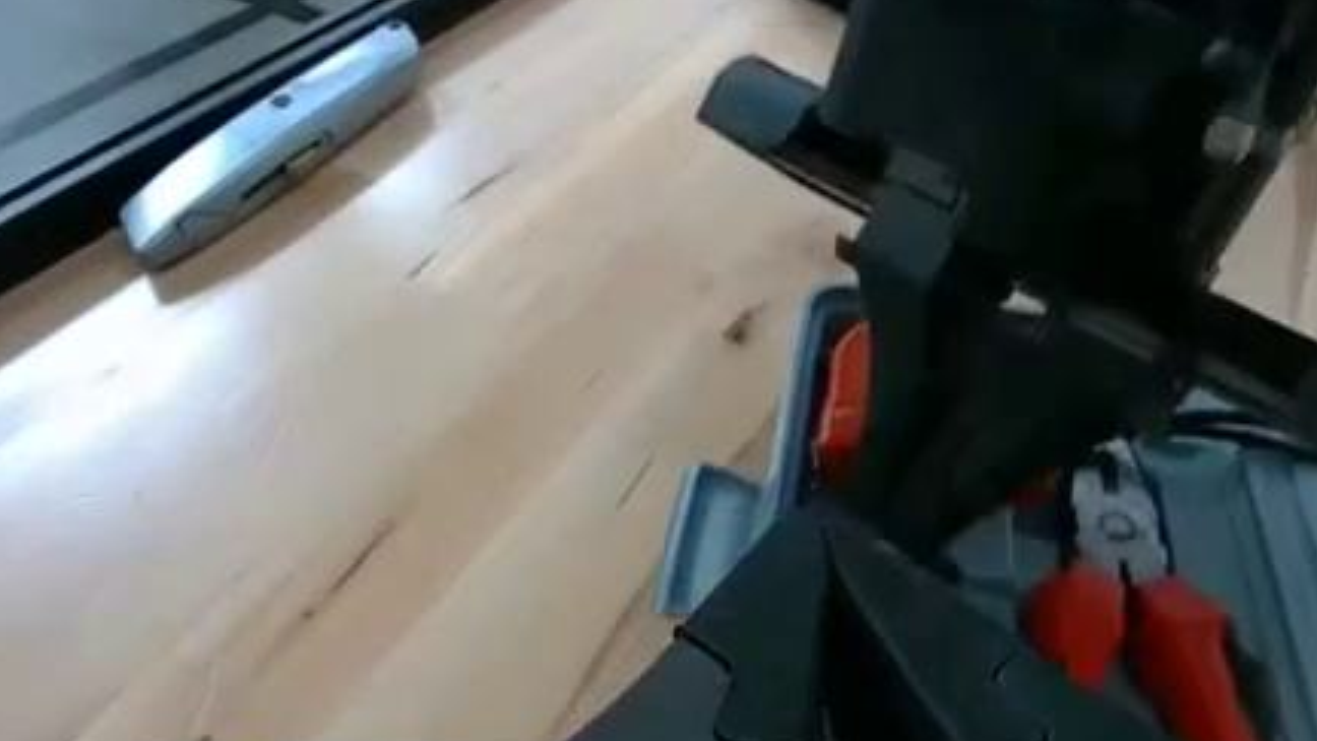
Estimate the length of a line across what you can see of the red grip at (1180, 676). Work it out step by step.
Physical span ≈ 1.8 cm
Endpoints: (1141, 687), (1227, 665)
Apparent span = √((1227 - 1141)² + (687 - 665)²) = 89 px
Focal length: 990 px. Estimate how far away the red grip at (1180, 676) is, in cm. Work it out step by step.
Depth = focal length × physical span / apparent span = 990 × 1.8 / 89 = 20.0 cm
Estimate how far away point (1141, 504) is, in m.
0.25
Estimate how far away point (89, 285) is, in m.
0.31
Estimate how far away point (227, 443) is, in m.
0.27
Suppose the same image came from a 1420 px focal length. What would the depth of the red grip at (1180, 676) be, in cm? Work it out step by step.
Depth = focal length × physical span / apparent span = 1420 × 1.8 / 89 = 28.7 cm
